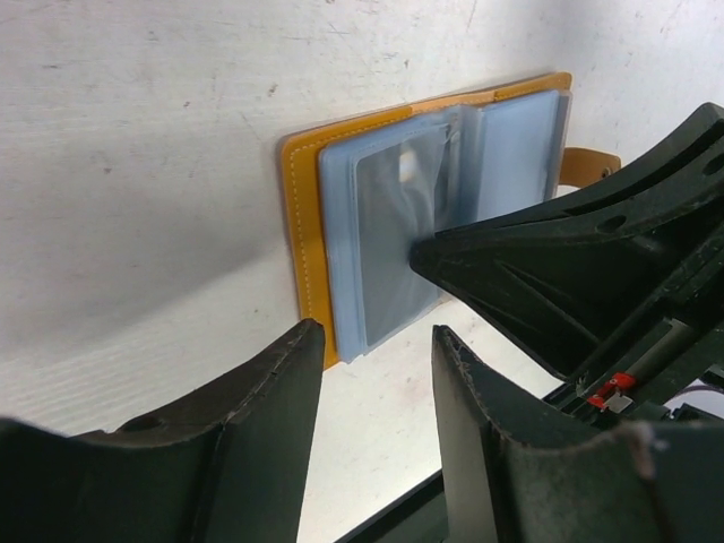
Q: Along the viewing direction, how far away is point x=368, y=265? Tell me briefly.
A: 20.0 cm, roughly.
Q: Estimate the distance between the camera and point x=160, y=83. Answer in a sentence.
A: Point x=160, y=83 sits about 13.3 cm away.
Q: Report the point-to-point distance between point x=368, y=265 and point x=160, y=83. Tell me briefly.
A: Roughly 10.0 cm.
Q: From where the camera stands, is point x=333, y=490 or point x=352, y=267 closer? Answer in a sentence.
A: Point x=352, y=267 sits closer.
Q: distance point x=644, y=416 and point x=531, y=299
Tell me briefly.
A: Estimated: 6.0 cm.
